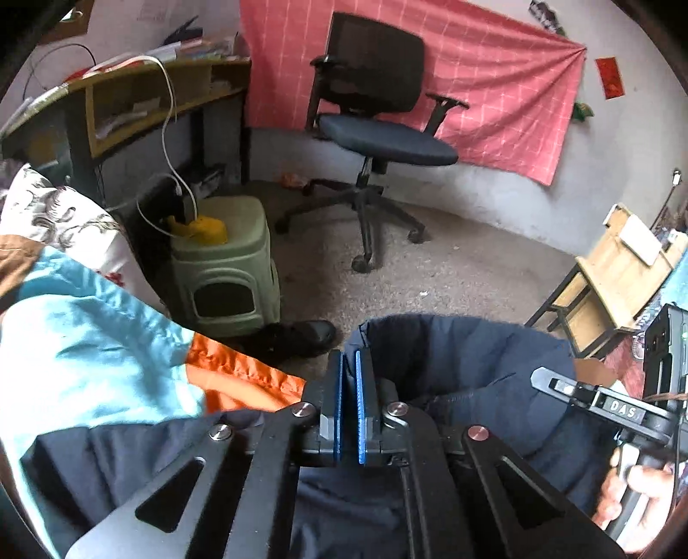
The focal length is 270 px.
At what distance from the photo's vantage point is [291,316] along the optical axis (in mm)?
836

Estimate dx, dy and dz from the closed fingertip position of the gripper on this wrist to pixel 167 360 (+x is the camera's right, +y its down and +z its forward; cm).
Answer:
(-16.5, 3.3, 7.4)

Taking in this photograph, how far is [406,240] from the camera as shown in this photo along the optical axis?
4.050ft

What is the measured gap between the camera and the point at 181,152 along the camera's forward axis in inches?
41.68

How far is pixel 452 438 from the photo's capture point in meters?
0.065

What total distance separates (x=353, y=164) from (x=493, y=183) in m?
0.885

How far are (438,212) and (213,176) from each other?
1321 millimetres

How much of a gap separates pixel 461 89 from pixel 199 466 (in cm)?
152.3

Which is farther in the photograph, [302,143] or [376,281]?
[302,143]

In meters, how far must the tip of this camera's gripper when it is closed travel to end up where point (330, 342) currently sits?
0.653

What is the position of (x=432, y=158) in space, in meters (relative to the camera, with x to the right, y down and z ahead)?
(0.295, -0.429, 0.761)

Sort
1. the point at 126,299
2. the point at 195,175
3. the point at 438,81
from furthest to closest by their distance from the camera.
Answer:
the point at 195,175
the point at 438,81
the point at 126,299

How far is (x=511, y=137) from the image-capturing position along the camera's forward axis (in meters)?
1.119

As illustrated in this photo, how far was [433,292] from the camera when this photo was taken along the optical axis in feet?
3.393

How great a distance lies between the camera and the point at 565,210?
1405 mm

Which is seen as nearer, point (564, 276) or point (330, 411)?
point (330, 411)

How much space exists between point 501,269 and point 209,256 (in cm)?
137.5

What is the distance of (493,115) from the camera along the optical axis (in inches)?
40.53

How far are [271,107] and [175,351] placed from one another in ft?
3.965

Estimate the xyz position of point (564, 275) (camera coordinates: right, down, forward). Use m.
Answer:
(1.610, -0.101, 1.428)

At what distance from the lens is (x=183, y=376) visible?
202 millimetres

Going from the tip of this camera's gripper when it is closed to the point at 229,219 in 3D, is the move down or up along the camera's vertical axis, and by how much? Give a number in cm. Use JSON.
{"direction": "up", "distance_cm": 19.9}

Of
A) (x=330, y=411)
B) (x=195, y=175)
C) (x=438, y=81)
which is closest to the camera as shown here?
(x=330, y=411)

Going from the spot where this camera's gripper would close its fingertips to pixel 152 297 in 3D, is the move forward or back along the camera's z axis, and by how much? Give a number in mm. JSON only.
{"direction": "forward", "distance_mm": 117}

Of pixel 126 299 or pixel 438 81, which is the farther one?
pixel 438 81

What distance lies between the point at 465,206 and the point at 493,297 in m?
0.698

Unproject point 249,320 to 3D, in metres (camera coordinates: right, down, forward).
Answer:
(-0.250, 0.085, 0.677)
